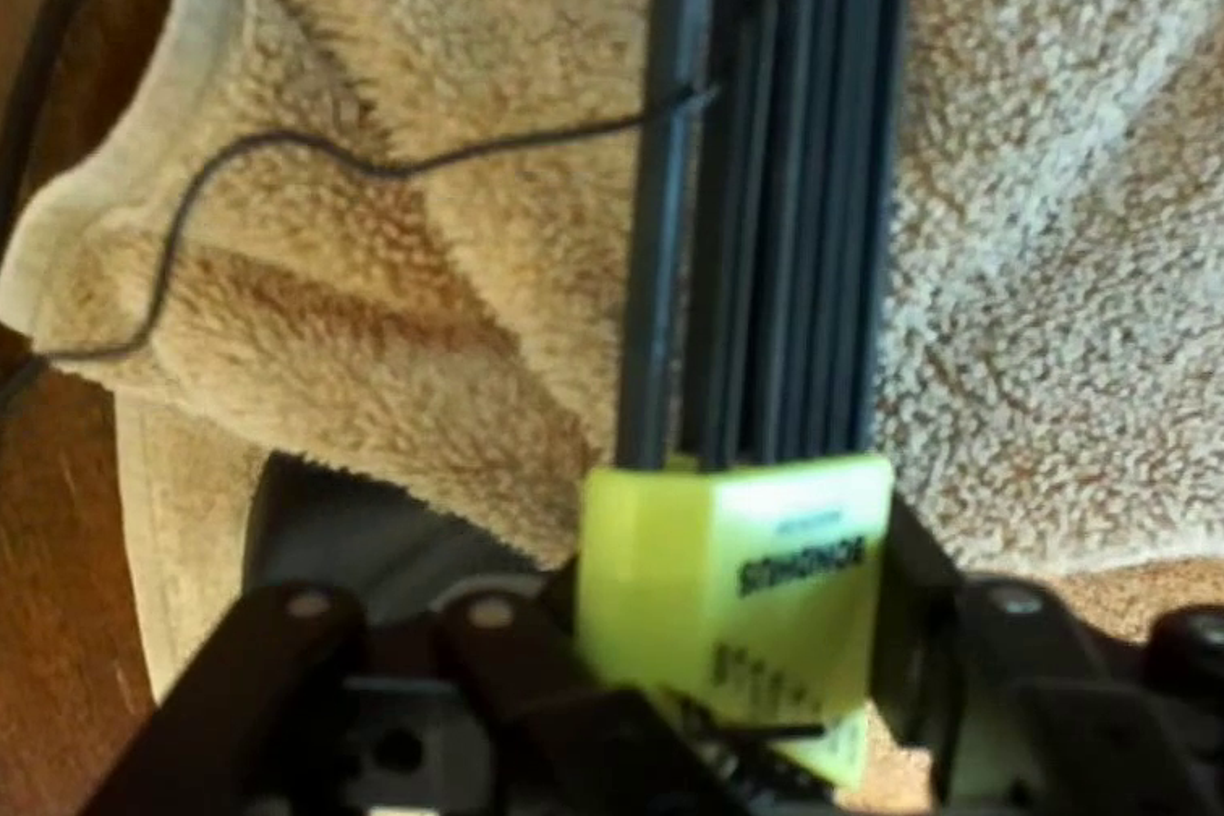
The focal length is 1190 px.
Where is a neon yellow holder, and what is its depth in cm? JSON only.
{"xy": [734, 564], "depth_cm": 13.1}
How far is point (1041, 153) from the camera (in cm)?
15.3
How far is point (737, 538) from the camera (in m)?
0.130
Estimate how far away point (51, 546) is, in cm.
27.0
